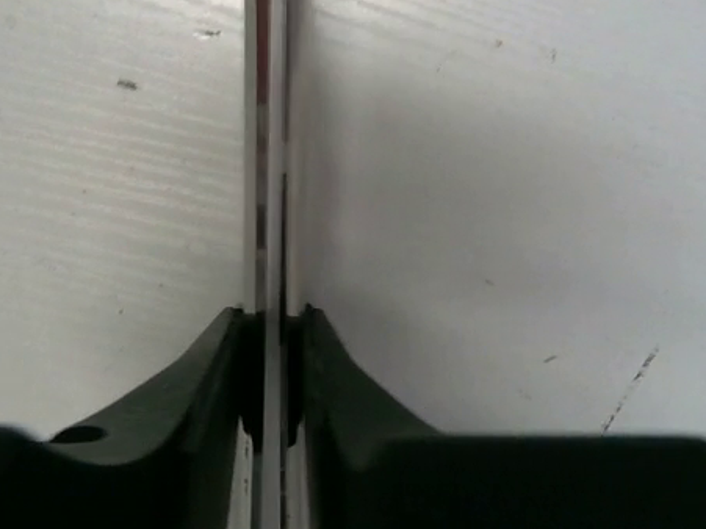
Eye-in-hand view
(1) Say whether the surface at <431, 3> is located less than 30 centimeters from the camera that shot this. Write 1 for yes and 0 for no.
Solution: 1
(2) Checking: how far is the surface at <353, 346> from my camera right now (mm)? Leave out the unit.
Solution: 154
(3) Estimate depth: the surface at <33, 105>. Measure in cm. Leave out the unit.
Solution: 13.1
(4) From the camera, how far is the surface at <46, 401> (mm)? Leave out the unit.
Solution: 153
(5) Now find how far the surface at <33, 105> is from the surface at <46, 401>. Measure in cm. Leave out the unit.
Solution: 7.5
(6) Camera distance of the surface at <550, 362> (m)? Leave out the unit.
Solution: 0.159
